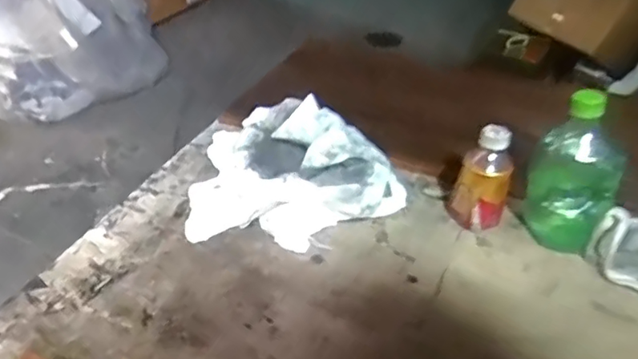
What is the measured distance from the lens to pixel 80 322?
1.873 feet

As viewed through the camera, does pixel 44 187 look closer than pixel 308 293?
No

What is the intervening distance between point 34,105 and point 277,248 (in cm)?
207.4

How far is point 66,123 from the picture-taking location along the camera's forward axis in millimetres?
2327

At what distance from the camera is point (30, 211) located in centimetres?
193.9

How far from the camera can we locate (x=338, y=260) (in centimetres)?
65.0

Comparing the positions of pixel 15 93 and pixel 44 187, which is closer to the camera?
pixel 44 187

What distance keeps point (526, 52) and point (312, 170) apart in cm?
216.3

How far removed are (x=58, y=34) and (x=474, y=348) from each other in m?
2.159

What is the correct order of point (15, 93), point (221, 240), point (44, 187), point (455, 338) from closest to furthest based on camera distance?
point (455, 338) < point (221, 240) < point (44, 187) < point (15, 93)

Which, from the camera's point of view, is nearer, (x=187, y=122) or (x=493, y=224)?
(x=493, y=224)

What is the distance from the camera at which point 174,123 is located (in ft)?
7.919

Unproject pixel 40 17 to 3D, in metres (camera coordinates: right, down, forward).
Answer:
(-1.113, -0.648, 2.145)

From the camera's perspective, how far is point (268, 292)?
0.608 meters

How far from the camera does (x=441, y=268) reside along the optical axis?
657mm

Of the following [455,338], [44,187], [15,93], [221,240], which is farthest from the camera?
[15,93]

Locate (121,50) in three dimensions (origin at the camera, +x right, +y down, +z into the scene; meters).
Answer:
(-0.913, -0.598, 2.502)

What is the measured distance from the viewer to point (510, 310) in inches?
24.42

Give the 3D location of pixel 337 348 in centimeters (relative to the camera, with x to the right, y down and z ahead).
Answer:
(1.8, 17.1, 56.1)

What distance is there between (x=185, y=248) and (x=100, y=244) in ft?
0.355

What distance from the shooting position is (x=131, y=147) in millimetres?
2340

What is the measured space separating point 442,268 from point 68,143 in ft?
6.841

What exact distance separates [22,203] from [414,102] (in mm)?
1559
